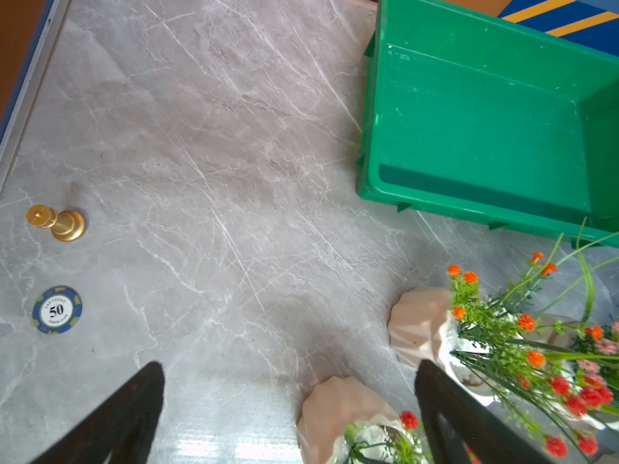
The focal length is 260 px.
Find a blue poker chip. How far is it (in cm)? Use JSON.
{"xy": [58, 308], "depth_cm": 24.4}
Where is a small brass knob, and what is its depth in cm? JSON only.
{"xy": [65, 223], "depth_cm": 24.2}
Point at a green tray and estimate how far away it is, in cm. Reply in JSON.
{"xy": [504, 137], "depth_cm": 36.7}
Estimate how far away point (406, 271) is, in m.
0.308
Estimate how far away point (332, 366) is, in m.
0.275
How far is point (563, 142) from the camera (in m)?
0.383
